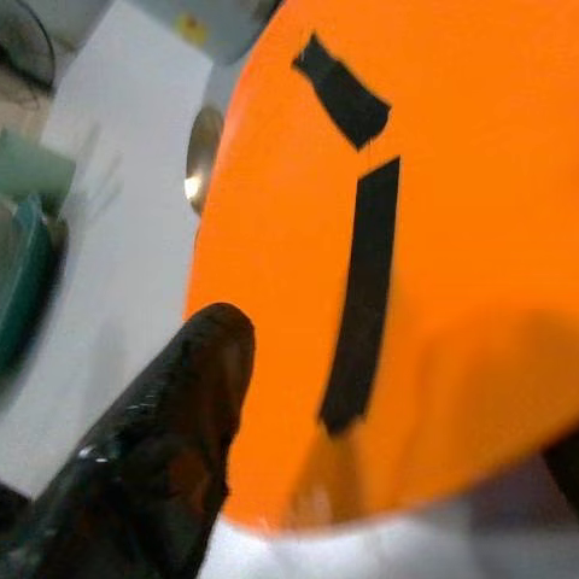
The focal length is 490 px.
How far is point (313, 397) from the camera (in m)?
0.123
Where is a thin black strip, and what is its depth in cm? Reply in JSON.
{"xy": [349, 391], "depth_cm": 11.4}
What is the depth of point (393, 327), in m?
0.111
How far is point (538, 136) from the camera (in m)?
0.094
